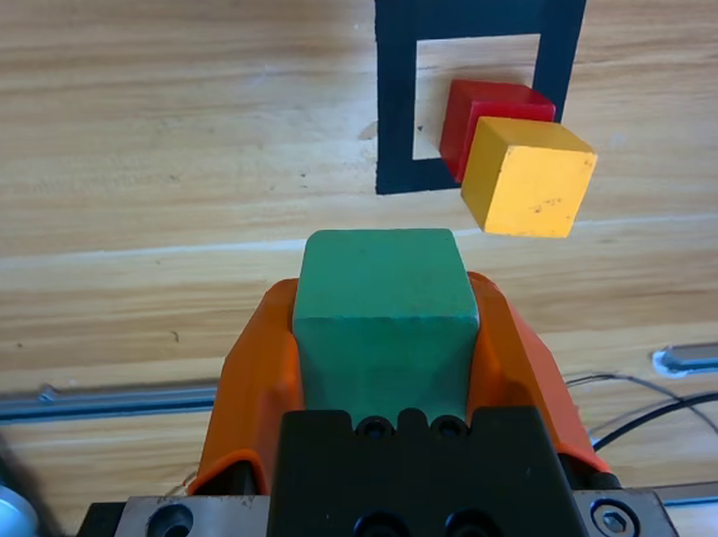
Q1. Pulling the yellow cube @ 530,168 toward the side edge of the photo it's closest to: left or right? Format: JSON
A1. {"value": "right"}

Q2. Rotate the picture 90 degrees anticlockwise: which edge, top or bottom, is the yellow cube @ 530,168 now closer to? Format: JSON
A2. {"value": "top"}

